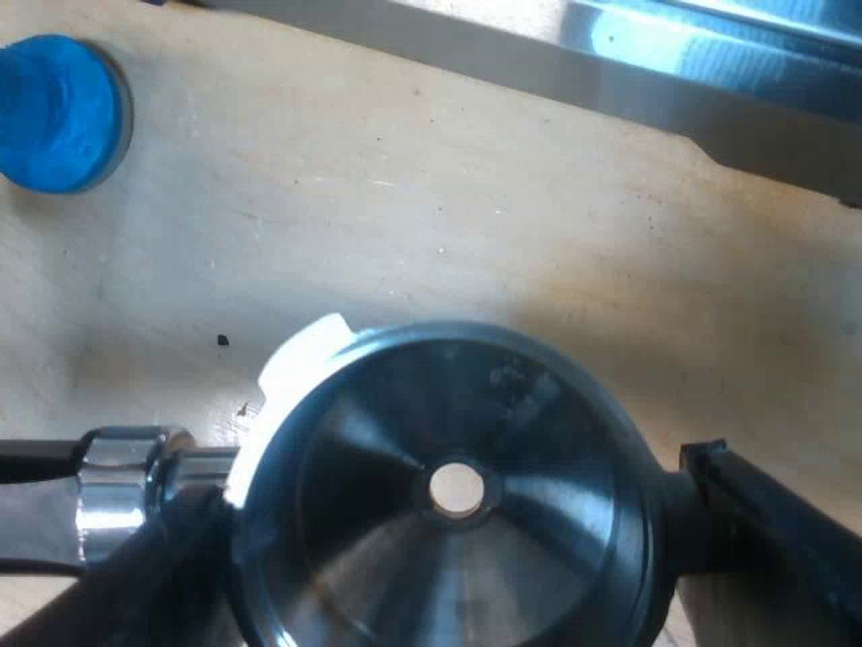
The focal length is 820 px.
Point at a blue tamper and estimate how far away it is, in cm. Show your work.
Location: (53, 115)
Edge pixels: (66, 37), (66, 193)
Size in pixels = 193 - 37 = 156 px
Real size ~ 4.9 cm
Depth = focal length * real size / size in pixels = 820 * 4.9 / 156 = 25.8 cm
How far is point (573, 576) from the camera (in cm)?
12.7
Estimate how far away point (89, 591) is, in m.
0.081
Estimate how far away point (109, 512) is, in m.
0.126
